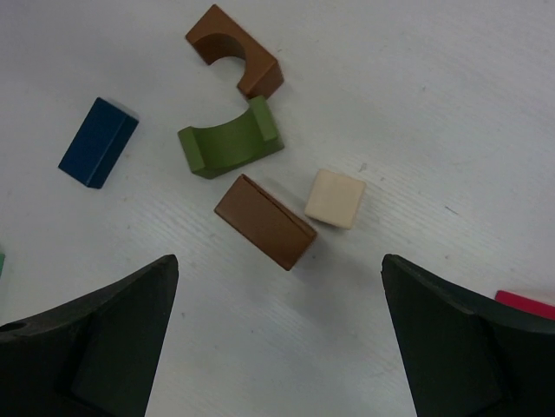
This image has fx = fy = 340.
<question>If this photo were rotated 90 degrees clockwise, would the green arch block at (217, 149) be above or below the blue block at (107, 129)?</question>
<answer>below</answer>
<question>If the camera image is displayed rotated a half-turn, which side, left or right, would the blue block at (107, 129) be on relative to the green arch block at (217, 149)?</question>
<answer>right</answer>
